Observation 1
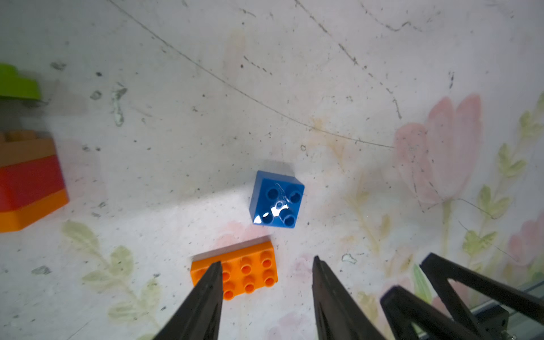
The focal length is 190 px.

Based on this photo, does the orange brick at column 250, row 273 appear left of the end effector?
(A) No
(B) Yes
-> B
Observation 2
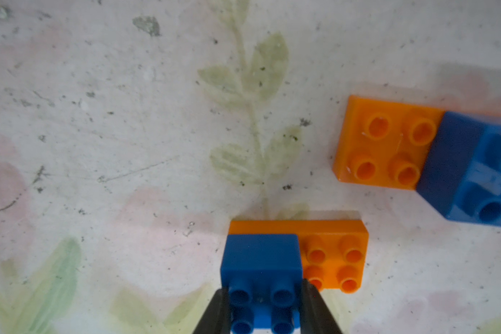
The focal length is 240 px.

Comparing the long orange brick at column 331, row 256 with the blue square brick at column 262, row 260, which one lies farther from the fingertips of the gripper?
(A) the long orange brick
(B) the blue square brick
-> A
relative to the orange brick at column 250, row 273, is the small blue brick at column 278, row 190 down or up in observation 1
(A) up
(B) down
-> A
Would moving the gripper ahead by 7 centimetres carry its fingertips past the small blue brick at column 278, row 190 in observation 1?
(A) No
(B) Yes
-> B
